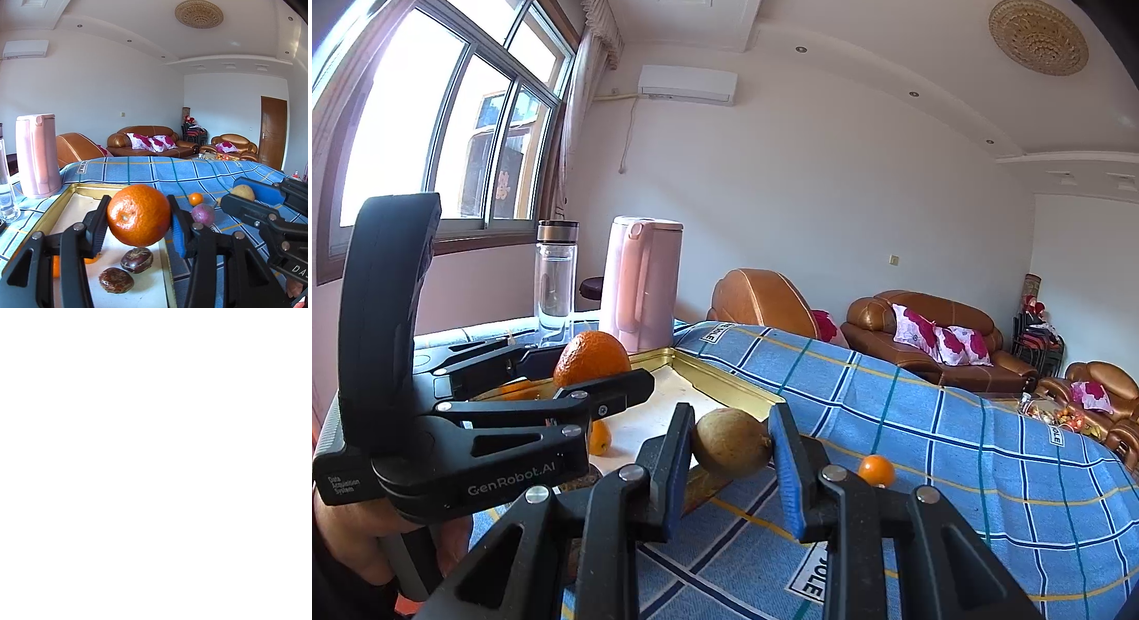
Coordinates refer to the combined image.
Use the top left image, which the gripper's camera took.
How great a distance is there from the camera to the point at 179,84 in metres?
4.329

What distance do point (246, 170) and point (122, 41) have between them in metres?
3.313

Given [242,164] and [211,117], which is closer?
[242,164]

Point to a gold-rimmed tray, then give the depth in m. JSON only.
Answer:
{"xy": [64, 201], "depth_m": 0.254}

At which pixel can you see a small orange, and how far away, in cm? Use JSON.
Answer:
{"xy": [196, 198], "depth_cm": 33.1}

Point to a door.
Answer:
(273, 132)

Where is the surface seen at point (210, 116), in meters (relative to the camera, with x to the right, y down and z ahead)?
(1.781, -1.174, 4.150)

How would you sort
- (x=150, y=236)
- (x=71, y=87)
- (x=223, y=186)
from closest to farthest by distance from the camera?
1. (x=150, y=236)
2. (x=223, y=186)
3. (x=71, y=87)

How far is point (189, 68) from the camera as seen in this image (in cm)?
385.2

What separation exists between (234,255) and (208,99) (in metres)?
4.745

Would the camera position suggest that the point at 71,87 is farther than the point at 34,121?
Yes

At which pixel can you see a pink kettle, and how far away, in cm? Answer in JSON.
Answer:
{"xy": [36, 154], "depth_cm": 23.7}

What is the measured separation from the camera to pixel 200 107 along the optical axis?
4337 millimetres

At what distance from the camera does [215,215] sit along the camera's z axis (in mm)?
296

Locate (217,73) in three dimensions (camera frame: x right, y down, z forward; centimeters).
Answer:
(207.4, -256.9, 377.5)

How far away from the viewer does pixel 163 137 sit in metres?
3.169

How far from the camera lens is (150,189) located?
10.1 centimetres

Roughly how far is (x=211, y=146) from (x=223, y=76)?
2.391 meters

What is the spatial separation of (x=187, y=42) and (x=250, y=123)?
272.7 centimetres

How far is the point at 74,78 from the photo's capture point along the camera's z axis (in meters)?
2.001

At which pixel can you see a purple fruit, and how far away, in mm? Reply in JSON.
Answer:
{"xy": [202, 214], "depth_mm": 246}

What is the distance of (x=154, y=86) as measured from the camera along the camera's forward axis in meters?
3.530
